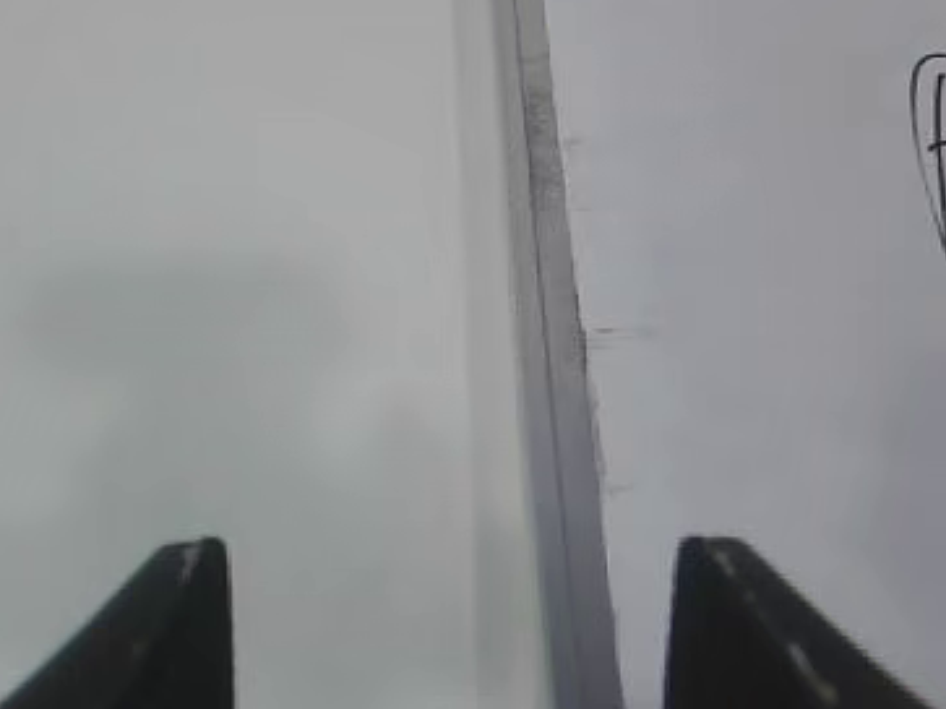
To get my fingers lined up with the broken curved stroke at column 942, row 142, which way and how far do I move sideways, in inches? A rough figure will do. Roughly 7 in to the right.
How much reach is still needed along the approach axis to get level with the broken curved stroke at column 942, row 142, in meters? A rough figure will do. The broken curved stroke at column 942, row 142: 0.32 m.
